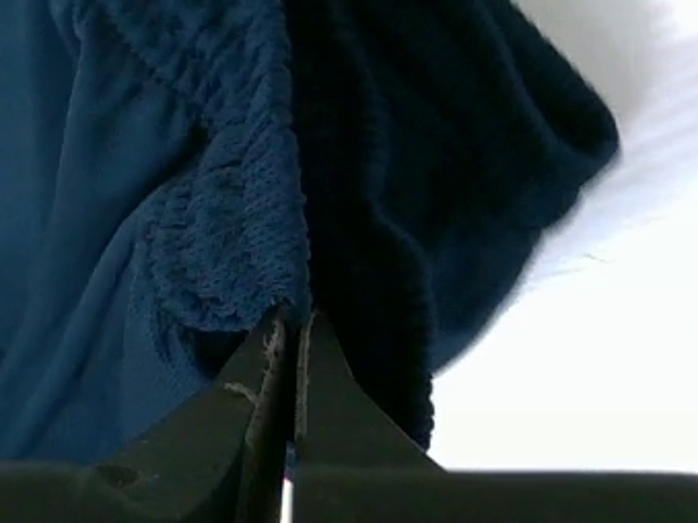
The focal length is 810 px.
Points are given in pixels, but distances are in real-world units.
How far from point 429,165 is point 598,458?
126mm

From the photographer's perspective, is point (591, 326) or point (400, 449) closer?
point (400, 449)

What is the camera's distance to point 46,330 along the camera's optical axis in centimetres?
30.7

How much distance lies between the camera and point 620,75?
8.21 inches

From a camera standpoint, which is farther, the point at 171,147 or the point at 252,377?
the point at 171,147

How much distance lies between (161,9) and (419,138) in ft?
0.239

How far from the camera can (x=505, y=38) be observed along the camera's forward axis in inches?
8.15

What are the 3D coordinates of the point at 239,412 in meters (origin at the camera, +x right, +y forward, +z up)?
(-0.013, 0.095, -0.018)

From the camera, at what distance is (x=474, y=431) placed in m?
0.294

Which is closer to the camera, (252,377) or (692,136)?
(252,377)

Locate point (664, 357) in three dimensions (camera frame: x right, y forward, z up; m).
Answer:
(0.092, 0.240, -0.028)

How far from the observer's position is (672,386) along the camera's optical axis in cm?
24.4

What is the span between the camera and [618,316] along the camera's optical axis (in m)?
0.242

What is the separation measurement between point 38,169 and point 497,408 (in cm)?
18.4

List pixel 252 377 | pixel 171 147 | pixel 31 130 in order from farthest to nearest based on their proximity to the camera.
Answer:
pixel 31 130 > pixel 171 147 > pixel 252 377

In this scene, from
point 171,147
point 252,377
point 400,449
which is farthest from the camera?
point 171,147

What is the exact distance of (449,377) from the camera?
288 mm

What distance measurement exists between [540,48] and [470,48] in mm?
20

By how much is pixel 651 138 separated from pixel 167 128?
13.1 centimetres

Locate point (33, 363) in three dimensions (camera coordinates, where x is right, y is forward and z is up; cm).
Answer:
(-12.6, 32.1, -4.1)

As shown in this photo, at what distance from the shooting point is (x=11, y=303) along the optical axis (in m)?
0.334

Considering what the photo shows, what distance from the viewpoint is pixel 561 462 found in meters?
0.280

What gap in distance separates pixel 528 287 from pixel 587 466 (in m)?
0.068
